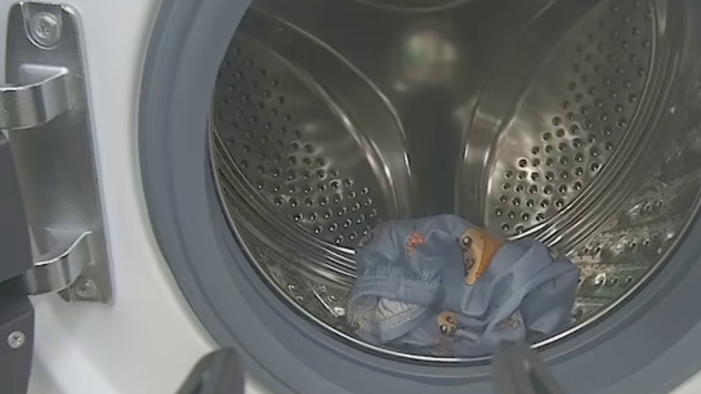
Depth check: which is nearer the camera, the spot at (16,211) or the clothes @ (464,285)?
the spot at (16,211)
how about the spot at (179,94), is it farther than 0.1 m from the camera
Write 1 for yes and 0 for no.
1
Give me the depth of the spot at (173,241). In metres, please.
0.297 m
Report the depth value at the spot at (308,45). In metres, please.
0.568 m
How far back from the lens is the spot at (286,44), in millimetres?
566 mm
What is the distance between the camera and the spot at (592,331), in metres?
0.380 m
